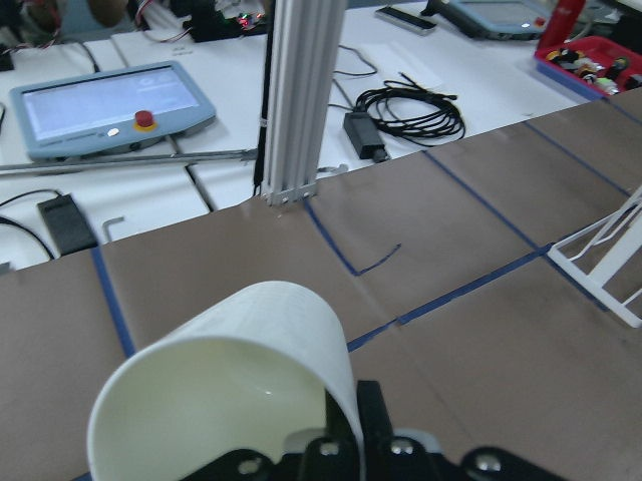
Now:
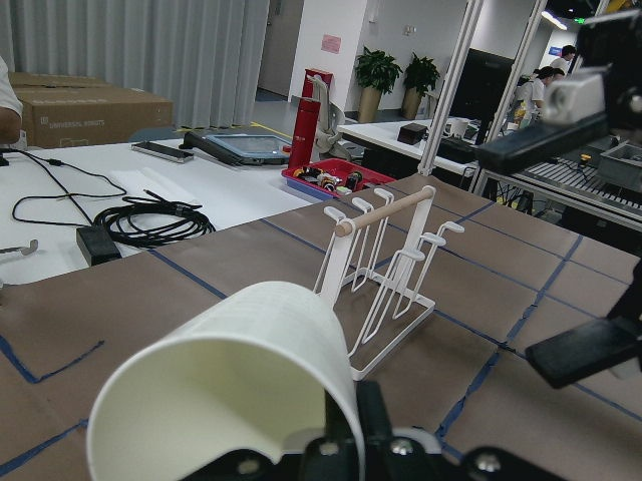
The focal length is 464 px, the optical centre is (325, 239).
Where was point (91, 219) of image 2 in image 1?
[352, 102]
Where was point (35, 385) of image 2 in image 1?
[357, 277]
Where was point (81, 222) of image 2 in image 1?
[343, 104]
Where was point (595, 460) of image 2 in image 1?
out of view
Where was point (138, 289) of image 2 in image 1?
[420, 193]
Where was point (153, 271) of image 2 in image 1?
[430, 175]
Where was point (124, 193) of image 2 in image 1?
[376, 72]
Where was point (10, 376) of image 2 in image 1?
[337, 266]
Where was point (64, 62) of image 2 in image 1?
out of view
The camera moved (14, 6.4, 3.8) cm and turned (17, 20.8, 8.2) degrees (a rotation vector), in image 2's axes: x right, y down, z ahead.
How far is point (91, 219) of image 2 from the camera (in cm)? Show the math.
Match in image 1: (352, 102)
Lens distortion: small
Without the rotation = (352, 102) rotated by (-17, -20.8, -8.2) degrees = (170, 251)
Disparity in x = 170 − 91 = 79 px
Pixels from centre = 170 − 325 = -155 px
Depth = (focal length × move right − pixels from centre × move ahead) ÷ disparity = (464 × 14 − (-155) × 3.8) ÷ 79 = (6496 − (-589)) ÷ 79 = 7085 ÷ 79 = 89.7 cm
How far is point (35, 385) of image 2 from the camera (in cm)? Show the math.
Match in image 1: (357, 277)
Lens distortion: small
Without the rotation = (357, 277) rotated by (-17, -20.8, -8.2) degrees = (196, 437)
Disparity in x = 196 − 35 = 161 px
Pixels from centre = 196 − 325 = -129 px
Depth = (focal length × move right − pixels from centre × move ahead) ÷ disparity = (464 × 14 − (-129) × 3.8) ÷ 161 = (6496 − (-490.2)) ÷ 161 = 6986.2 ÷ 161 = 43.4 cm
